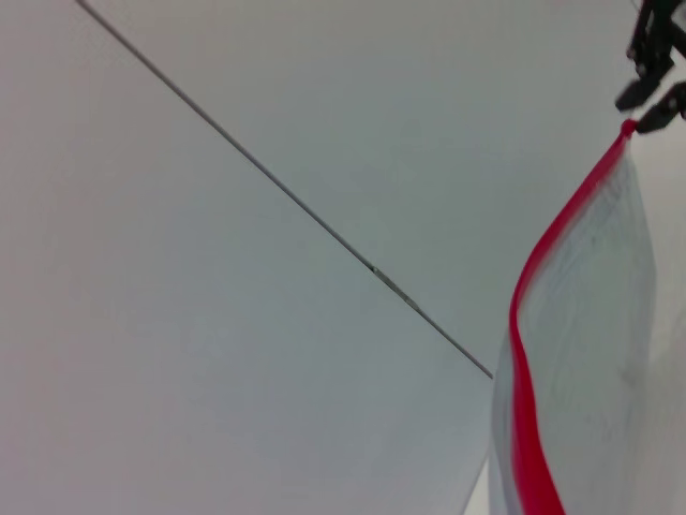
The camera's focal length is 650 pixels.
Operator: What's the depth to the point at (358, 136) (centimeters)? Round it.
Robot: 44 cm
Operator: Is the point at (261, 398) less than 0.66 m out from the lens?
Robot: yes
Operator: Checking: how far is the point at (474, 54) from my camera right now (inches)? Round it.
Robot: 20 in
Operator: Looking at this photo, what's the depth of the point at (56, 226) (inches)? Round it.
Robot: 13 in
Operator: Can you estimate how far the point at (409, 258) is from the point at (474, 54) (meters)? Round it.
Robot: 0.17 m
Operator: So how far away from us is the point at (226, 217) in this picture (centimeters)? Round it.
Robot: 39 cm
